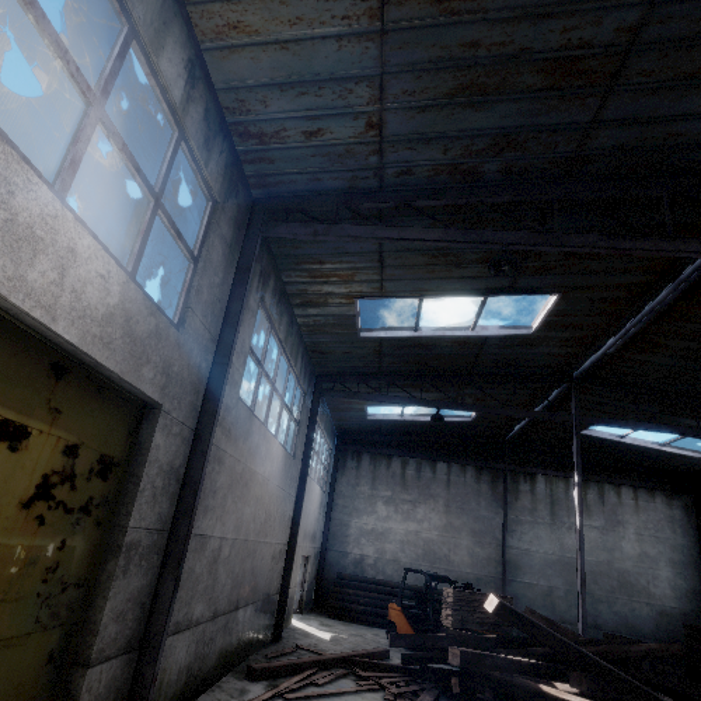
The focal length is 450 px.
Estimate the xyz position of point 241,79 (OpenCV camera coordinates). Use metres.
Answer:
(-1.39, -3.37, 5.83)

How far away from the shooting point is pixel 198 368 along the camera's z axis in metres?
5.97

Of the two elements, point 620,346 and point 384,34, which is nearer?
point 384,34

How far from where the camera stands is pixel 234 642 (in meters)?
8.43

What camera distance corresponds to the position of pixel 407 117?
6.35 meters

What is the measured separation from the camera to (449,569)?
19.4 metres

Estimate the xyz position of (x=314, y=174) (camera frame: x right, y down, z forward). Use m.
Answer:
(-0.59, -2.71, 7.22)

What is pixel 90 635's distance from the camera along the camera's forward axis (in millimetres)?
4077

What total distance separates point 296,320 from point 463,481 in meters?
13.6

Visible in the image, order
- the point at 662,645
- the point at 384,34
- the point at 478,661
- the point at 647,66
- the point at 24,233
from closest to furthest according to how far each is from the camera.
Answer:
1. the point at 24,233
2. the point at 384,34
3. the point at 647,66
4. the point at 478,661
5. the point at 662,645

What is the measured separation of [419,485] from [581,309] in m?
12.8

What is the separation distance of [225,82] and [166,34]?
1181 millimetres

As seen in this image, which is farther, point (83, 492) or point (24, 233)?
point (83, 492)

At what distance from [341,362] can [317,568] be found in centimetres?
1104

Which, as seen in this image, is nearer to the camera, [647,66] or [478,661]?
[647,66]

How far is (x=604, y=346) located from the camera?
41.0 feet

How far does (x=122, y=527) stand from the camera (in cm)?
451

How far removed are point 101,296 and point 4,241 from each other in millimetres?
1038

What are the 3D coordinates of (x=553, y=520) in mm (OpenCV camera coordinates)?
(8920, 7654, 20121)

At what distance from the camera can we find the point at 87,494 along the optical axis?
4151mm

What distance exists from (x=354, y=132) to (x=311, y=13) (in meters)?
1.57

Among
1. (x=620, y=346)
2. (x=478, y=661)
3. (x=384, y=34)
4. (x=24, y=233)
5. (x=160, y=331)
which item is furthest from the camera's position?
(x=620, y=346)

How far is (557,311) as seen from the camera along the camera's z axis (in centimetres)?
1094
